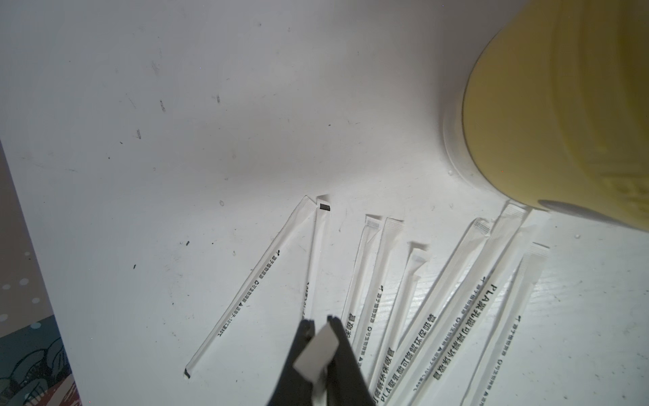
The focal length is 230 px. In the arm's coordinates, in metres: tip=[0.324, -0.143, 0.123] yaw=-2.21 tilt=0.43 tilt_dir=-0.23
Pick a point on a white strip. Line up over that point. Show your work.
White strip: at (316, 347)
Where the gripper would land: (343, 248)
Offset right in the image ≈ 0.002 m
Offset up in the image ≈ 0.005 m (as if seen from straight overhead; perspective puts the point's pixel below the landing spot)
Image right, in the arm's axes = (cos(yaw), sin(yaw)) = (cos(-2.21), sin(-2.21)) = (-0.597, -0.803)
Image up, in the arm's axes = (-sin(yaw), cos(yaw)) = (0.803, -0.597)
Move = offset right × image right + offset up × image up = 0.002 × (-0.597, -0.803) + 0.005 × (0.803, -0.597) = (0.003, -0.005) m
Target = tip + move = (0.324, -0.143) + (0.003, -0.005) = (0.327, -0.148) m
Length of the move = √(0.003² + (-0.005)²) = 0.006 m
Lined up to begin with (within 0.02 m)? 0.006 < 0.02, so yes
